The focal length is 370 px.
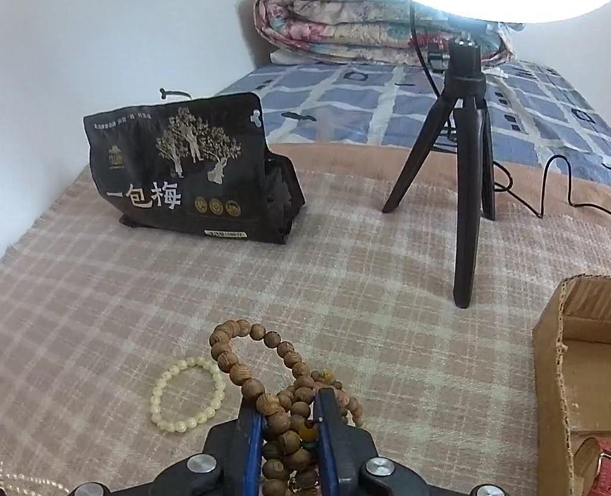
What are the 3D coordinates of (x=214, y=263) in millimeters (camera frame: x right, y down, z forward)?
(-86, 14, 340)

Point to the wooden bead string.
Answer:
(280, 451)

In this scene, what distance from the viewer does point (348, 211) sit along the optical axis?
38.0cm

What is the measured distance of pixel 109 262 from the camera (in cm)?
36.5

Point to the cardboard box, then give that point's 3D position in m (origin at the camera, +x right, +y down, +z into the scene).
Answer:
[554,362], at (0.144, 0.059, 0.166)

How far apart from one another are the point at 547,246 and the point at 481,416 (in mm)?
205

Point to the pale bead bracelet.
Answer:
(188, 395)

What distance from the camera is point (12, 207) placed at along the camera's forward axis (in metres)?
0.434

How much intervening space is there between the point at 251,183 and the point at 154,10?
631 mm

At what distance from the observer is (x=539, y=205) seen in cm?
36.3

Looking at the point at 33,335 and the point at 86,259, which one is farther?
the point at 86,259

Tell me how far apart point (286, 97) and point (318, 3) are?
1.287ft

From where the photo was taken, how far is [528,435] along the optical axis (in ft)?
0.600

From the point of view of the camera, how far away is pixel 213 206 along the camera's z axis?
1.116ft

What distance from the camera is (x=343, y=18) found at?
2.903 feet

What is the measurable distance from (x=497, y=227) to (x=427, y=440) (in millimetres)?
240

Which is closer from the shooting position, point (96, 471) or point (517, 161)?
point (96, 471)

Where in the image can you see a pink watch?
(598,487)

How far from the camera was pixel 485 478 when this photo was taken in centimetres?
16.8

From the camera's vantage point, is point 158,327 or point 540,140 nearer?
point 158,327

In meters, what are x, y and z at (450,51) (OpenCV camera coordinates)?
(0.105, -0.144, 0.222)
